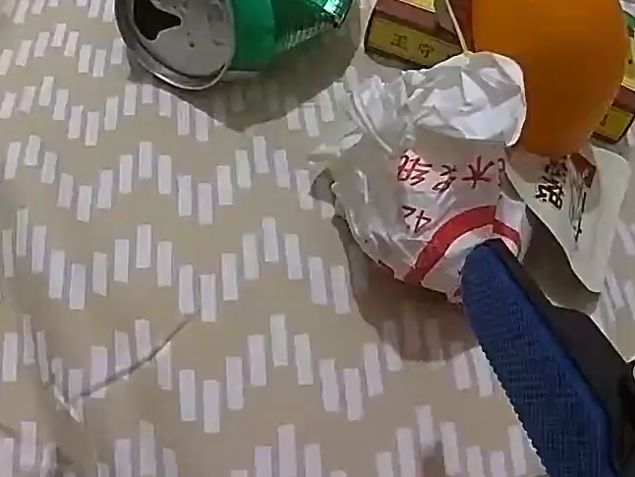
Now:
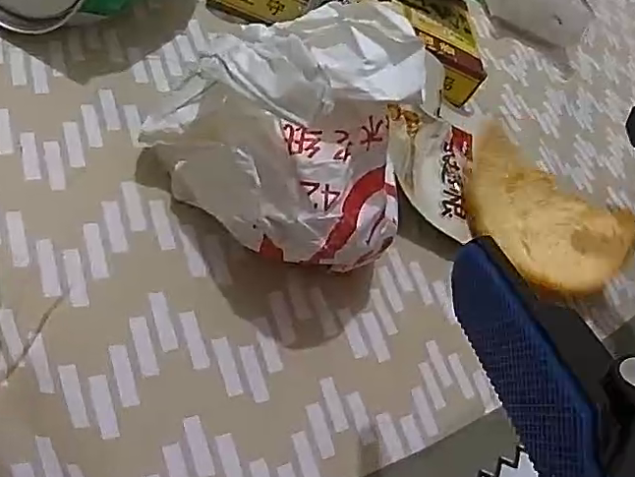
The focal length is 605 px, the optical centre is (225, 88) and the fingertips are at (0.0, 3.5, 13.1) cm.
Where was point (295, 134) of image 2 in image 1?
[408, 164]
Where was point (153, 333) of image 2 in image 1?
[268, 350]
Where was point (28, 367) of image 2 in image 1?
[153, 367]
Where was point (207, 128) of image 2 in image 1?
[344, 164]
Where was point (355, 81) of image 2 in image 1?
[452, 120]
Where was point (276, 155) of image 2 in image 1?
[387, 182]
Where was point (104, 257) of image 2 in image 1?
[237, 282]
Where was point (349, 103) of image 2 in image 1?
[450, 140]
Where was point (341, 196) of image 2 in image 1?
[434, 223]
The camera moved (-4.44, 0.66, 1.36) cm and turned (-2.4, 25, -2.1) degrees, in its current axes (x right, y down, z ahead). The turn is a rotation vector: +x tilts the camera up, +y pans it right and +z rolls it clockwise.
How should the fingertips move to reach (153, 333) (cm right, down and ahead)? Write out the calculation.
Same point in image 1: (268, 350)
Lens distortion: noticeable, but triangulation still works here
Corrected for the turn = (268, 350) rotated by (2.4, -25, 2.1) degrees = (-15, 334)
Shift in x = -15 - 153 = -168 px
Pixels from centre = -15 - 225 = -240 px
Depth = (focal length * move right - pixels from centre * move ahead) / shift = (605 * (-4.44) - (-240) * 1.36) / (-168) = (-2686.2 - (-326.4)) / (-168) = -2359.8 / (-168) = 14.0 cm
Right of the camera ≈ -1.8 cm
Down from the camera ≈ 6.0 cm
Offset = (right, down, depth) - fingertips = (-1.8, 6.0, 14.0) - (0.0, 3.5, 13.1) = (-1.8, 2.5, 0.9) cm
Between the fingers? no
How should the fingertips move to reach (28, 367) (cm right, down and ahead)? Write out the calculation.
Same point in image 1: (153, 367)
Lens distortion: too large to triangulate
Estimated depth ≈ 12.9 cm
Right of the camera ≈ -4.7 cm
Down from the camera ≈ 6.7 cm
Offset = (right, down, depth) - fingertips = (-4.7, 6.7, 12.9) - (0.0, 3.5, 13.1) = (-4.7, 3.2, -0.2) cm
Between the fingers? no
